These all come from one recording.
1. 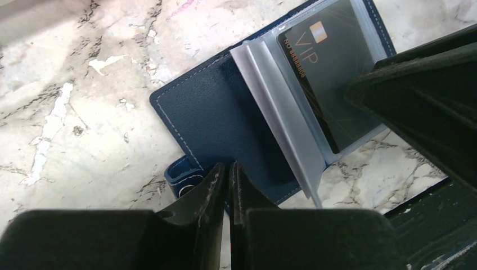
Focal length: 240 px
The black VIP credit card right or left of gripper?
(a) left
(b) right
(b)
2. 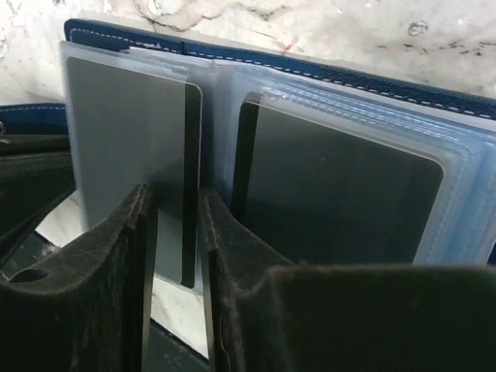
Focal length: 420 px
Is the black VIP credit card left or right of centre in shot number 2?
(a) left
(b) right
(b)
